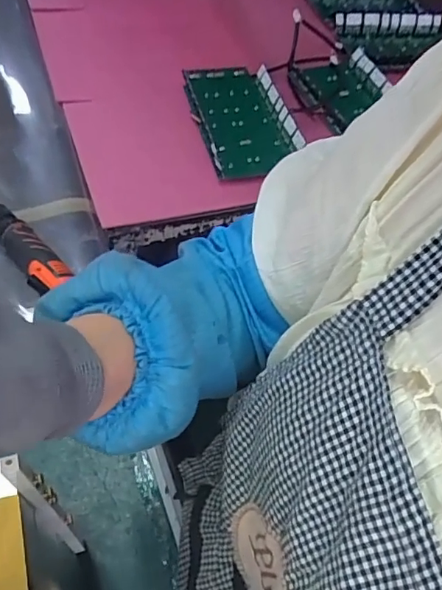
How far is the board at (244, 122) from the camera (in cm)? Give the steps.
Edge pixels: (218, 69), (262, 177)
True size ≈ 19.4 cm
Size in the image = √((262 − 218)² + (177 − 69)²) = 117 px
Focal length ≈ 510 px
Distance from the camera = focal length × true size / size in the image = 510 × 19.4 / 117 = 84.6 cm
